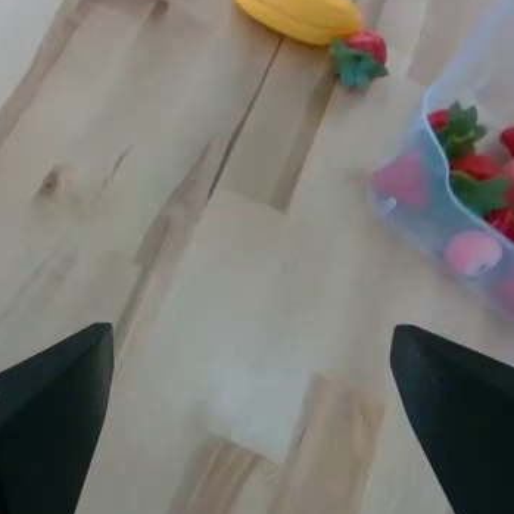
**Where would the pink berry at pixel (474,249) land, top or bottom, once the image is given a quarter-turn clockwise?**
bottom

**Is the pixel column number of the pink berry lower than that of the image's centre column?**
no

